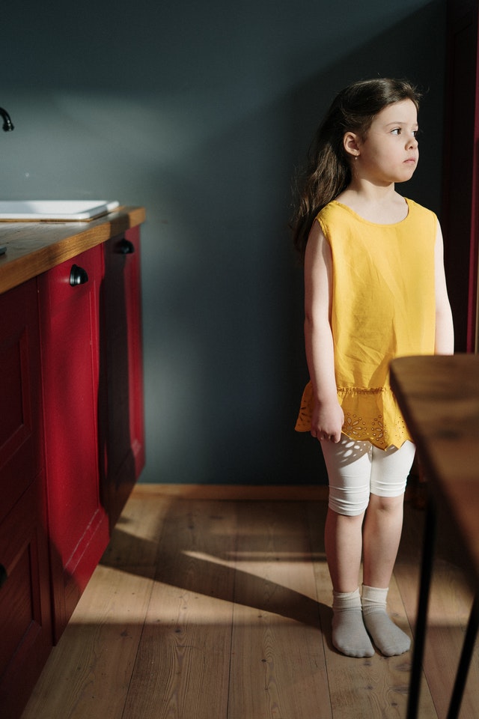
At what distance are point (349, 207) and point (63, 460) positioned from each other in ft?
2.44

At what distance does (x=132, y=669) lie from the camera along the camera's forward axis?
5.04 ft

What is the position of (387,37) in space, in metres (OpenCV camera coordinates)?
(0.39, -0.85, 2.07)

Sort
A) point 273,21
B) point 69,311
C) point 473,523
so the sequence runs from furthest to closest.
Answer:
point 273,21, point 69,311, point 473,523

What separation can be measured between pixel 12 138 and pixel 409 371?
175cm

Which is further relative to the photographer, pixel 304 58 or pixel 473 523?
pixel 304 58

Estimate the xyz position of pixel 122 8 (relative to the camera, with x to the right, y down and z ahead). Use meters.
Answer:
(-0.31, -0.93, 2.09)

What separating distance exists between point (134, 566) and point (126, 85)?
4.16ft

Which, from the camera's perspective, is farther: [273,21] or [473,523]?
[273,21]

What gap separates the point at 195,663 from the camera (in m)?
1.55

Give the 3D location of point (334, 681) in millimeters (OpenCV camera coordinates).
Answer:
(181, 609, 1495)

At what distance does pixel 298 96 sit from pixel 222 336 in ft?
2.25

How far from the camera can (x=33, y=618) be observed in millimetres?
1300

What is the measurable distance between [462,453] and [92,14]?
191 cm

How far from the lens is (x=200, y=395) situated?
2.30 m

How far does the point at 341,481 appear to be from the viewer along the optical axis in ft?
5.32

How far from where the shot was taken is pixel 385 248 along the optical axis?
1.55 meters

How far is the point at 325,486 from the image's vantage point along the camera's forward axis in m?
2.34

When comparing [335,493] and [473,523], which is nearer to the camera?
[473,523]

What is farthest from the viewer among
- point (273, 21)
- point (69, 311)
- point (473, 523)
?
point (273, 21)

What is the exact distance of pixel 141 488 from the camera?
7.74ft

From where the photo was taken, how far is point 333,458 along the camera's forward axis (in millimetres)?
1618

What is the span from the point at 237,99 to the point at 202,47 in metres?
0.16
